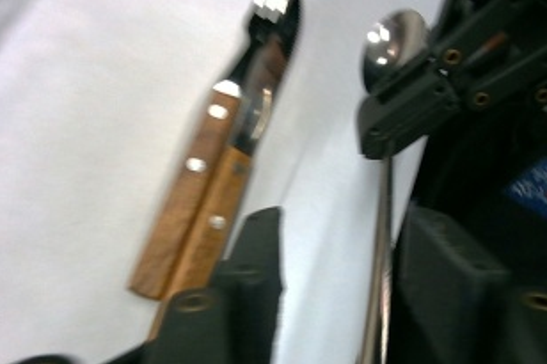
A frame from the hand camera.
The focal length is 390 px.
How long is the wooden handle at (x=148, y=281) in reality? ~9.7 centimeters
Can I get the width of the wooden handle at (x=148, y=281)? ~1.5 centimeters
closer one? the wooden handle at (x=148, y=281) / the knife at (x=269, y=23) The wooden handle
